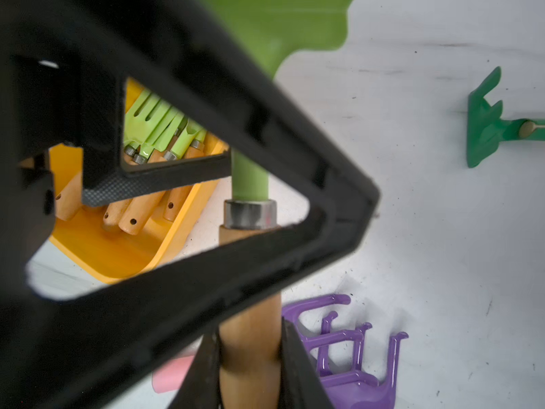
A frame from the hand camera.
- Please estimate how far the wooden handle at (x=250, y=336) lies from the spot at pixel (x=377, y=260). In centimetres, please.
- 20.2 centimetres.
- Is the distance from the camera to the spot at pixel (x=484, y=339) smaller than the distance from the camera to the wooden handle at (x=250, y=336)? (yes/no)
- No.
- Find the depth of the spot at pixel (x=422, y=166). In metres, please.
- 0.248 metres.
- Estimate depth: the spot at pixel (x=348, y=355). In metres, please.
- 0.229 metres.
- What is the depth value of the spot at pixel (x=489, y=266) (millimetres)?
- 233 millimetres.
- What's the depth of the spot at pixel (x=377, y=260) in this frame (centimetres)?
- 23.9 centimetres.
